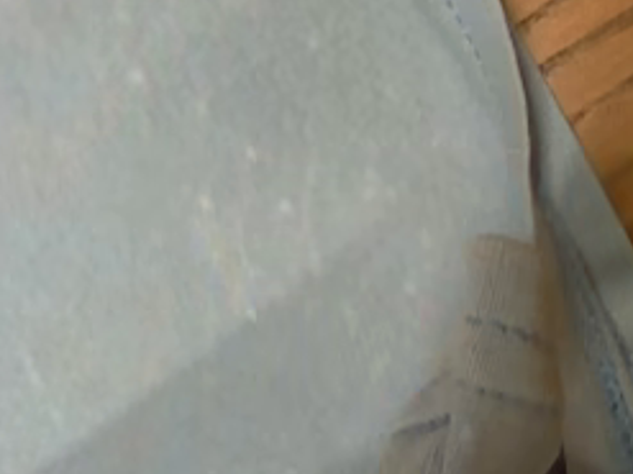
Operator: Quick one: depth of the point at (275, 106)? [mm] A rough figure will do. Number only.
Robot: 158
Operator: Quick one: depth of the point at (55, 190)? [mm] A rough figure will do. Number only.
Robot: 173
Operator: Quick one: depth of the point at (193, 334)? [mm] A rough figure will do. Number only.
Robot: 166
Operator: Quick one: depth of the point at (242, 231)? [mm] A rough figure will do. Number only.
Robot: 162
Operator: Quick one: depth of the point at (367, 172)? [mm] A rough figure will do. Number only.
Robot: 154
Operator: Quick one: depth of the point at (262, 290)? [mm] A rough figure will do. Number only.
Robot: 162
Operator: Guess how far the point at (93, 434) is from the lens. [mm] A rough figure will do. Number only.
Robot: 174
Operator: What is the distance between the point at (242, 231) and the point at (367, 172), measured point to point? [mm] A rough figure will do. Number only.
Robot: 27
